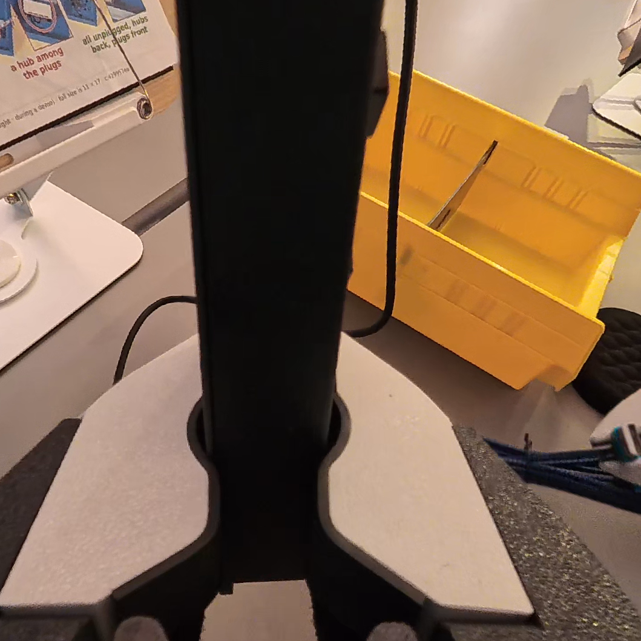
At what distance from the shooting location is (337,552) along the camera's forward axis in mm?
68

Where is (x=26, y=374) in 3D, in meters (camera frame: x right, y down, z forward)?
(-0.210, 0.039, 0.325)

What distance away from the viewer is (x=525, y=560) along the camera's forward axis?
69 millimetres

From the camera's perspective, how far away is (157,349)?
364 mm

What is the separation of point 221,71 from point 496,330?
363 millimetres

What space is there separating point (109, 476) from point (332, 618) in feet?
0.82

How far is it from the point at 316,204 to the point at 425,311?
0.36 metres

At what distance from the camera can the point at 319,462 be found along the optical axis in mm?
85

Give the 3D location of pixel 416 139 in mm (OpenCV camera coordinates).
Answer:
(96, -183, 542)

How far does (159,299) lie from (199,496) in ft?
1.12

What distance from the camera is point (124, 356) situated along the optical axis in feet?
1.14

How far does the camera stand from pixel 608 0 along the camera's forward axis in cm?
124.3

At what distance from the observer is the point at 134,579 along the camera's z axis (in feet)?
0.20

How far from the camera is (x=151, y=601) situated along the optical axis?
0.200 feet

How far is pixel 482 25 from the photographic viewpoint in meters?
1.01

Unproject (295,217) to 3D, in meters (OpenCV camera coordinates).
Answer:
(-0.003, -0.012, 0.062)
